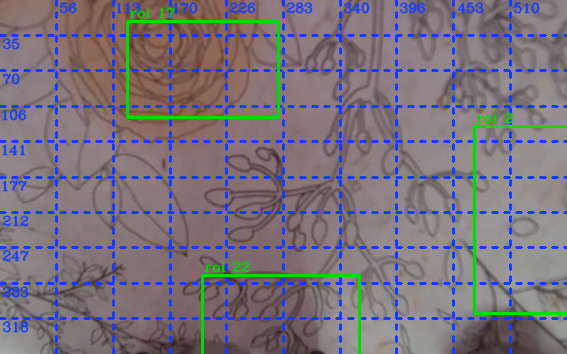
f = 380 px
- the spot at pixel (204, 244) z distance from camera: 3 inches
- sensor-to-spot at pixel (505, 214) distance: 4 inches
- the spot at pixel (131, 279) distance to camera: 3 inches
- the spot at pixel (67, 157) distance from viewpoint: 3 inches
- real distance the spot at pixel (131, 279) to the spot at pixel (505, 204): 3 inches
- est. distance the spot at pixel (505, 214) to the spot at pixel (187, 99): 3 inches
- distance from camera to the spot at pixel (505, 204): 4 inches
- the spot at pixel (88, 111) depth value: 3 inches
